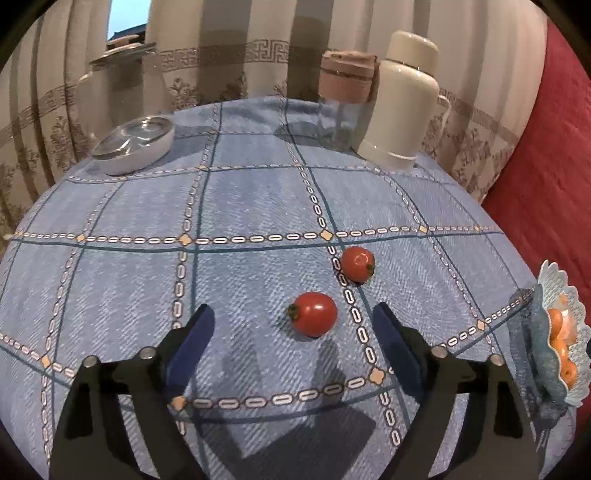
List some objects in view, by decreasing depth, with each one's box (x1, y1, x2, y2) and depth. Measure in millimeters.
1. glass jar: [317, 51, 376, 151], 264 mm
2. cream thermos jug: [354, 31, 451, 170], 256 mm
3. red cherry tomato: [341, 246, 375, 283], 167 mm
4. red cherry tomato: [287, 292, 338, 338], 129 mm

